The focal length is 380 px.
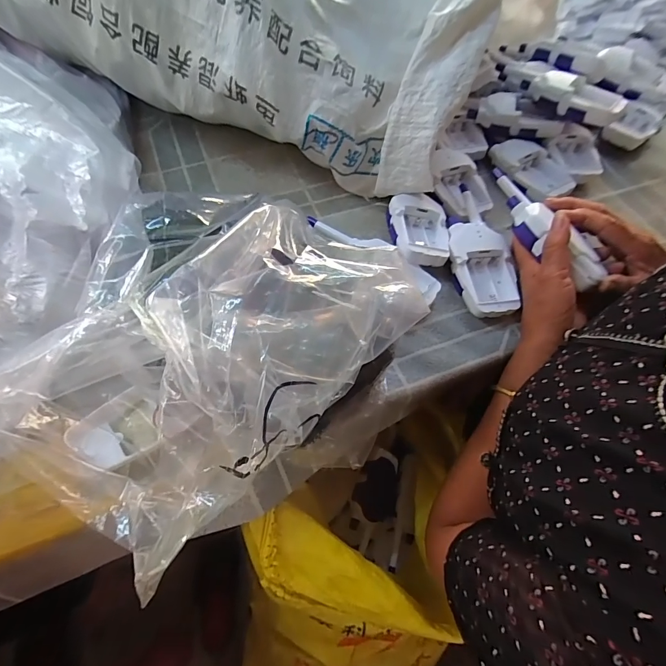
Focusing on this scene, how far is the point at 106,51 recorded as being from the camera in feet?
1.339

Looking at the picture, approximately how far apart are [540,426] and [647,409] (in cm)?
6.3

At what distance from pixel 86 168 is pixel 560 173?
0.510 metres

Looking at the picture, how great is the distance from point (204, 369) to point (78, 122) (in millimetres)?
319

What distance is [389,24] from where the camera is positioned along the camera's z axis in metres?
0.401

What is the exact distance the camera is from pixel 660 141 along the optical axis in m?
0.496

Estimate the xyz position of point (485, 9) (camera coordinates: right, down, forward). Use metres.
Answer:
(0.140, -0.297, 0.347)

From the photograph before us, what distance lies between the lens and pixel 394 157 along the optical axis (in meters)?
0.404

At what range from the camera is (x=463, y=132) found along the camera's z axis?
1.672 ft

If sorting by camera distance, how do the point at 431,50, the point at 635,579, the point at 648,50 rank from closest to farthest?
the point at 635,579, the point at 431,50, the point at 648,50

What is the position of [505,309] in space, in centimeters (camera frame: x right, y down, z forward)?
(17.1, -2.3, 37.4)

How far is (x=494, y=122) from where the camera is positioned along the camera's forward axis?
1.548 feet

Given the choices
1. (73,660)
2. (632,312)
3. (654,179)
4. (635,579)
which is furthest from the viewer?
(73,660)

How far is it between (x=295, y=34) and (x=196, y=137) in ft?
0.666

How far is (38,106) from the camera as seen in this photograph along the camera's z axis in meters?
0.352

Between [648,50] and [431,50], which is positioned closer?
[431,50]

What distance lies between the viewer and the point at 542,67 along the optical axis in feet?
1.569

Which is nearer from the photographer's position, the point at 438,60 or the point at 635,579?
the point at 635,579

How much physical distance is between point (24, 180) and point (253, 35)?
25.2 cm

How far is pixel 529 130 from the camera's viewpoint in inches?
18.17

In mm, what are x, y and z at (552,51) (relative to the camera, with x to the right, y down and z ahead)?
(274, -351, 471)

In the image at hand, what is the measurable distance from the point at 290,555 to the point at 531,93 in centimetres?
58.2

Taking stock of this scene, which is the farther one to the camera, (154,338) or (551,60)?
(551,60)
